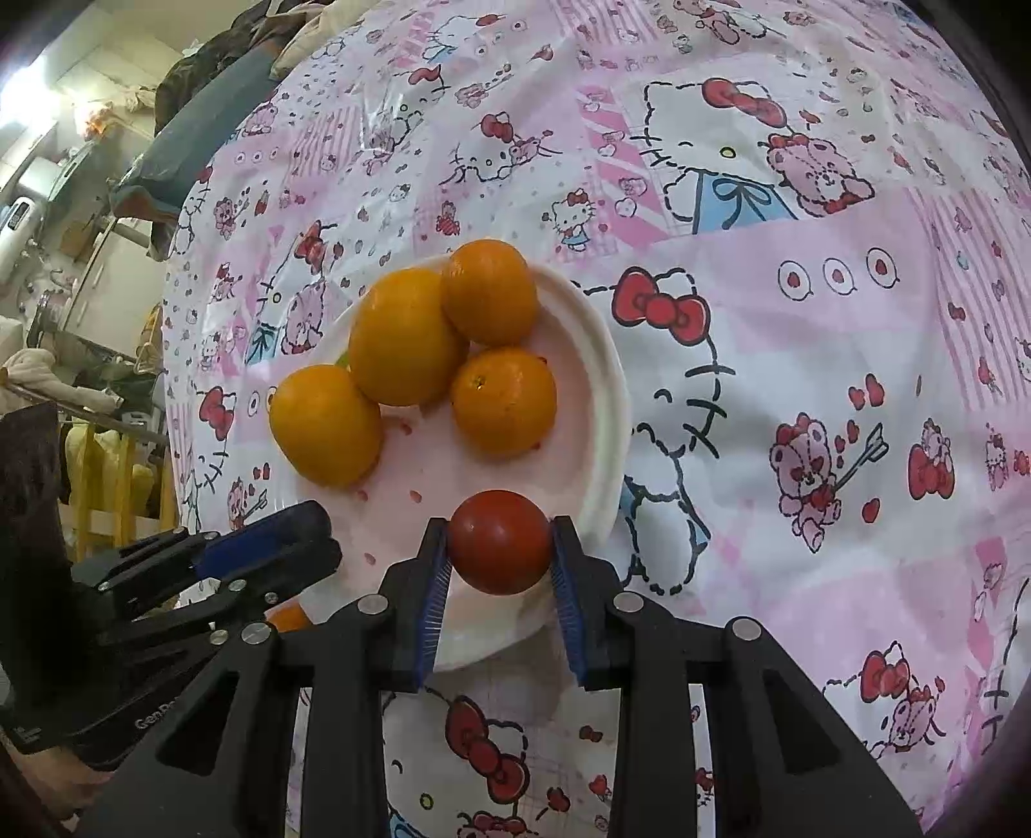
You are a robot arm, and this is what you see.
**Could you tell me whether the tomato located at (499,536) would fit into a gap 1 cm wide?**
nope

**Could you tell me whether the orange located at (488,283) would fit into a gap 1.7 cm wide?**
nope

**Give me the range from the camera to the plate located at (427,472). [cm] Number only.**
19.0

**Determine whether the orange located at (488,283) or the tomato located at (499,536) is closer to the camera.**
tomato

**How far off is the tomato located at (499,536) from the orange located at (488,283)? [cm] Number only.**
9.2

